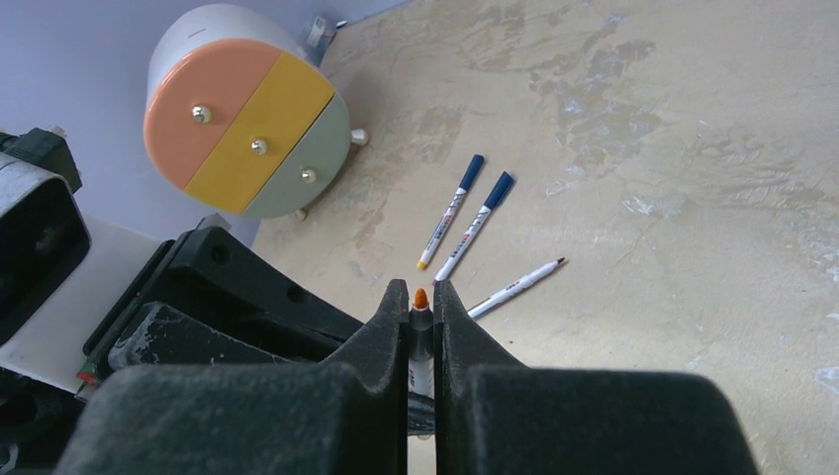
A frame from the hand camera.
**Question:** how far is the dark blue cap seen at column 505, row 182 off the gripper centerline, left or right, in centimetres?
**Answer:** 8.2 centimetres right

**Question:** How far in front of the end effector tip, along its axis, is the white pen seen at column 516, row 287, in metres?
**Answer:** about 0.136 metres

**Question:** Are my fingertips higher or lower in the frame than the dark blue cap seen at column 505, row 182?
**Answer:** lower

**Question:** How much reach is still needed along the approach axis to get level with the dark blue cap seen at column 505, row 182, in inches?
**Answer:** about 9.5 inches

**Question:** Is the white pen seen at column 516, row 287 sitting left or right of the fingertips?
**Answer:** right

